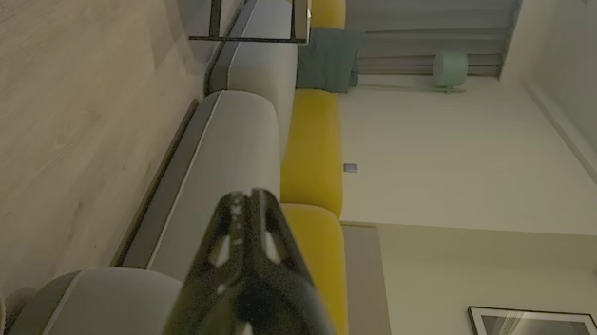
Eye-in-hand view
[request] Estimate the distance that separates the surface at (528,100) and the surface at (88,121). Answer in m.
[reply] 3.96
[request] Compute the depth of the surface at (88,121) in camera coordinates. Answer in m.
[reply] 0.98
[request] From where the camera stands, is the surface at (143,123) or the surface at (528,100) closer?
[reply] surface at (143,123)
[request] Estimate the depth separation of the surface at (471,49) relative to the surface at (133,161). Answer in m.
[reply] 2.98
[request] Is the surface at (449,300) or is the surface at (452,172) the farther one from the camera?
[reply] surface at (452,172)
